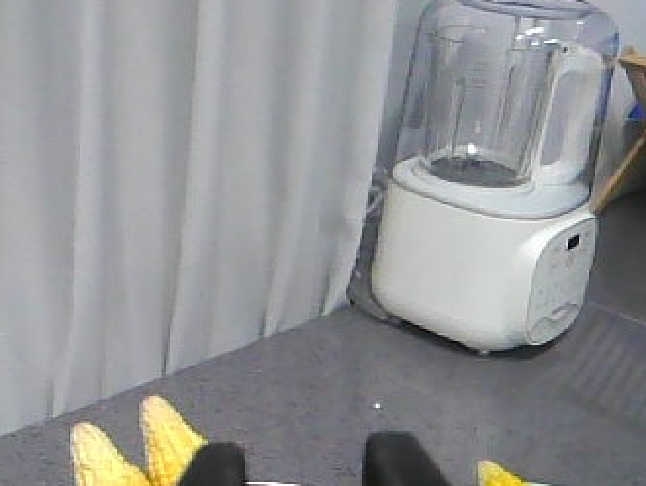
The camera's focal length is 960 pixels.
1. Along the camera's depth axis, how much farther is point (427,20) than point (116,287)?
5.2 inches
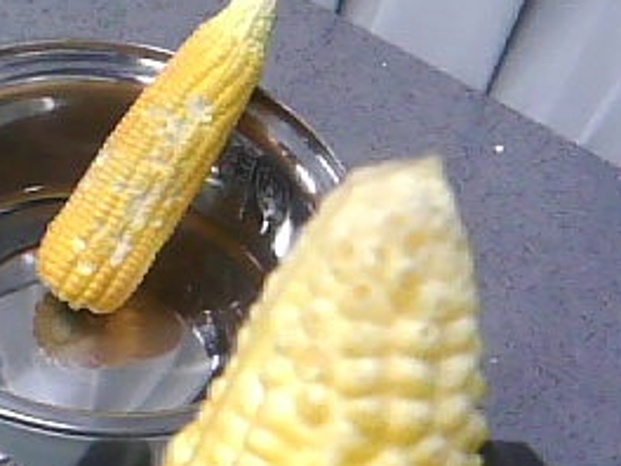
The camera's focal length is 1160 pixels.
2. Along the camera's depth axis, how much farther is point (582,403) than point (372,262)?
22.2 inches
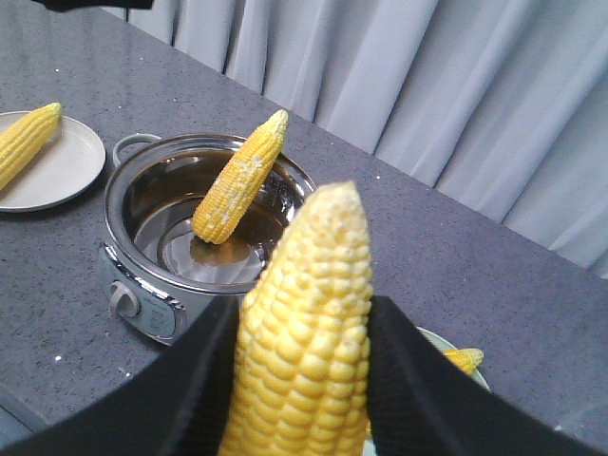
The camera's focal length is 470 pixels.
3. Along the camera's depth axis, how much farther is point (404,407) than point (170,432)?
0.9 inches
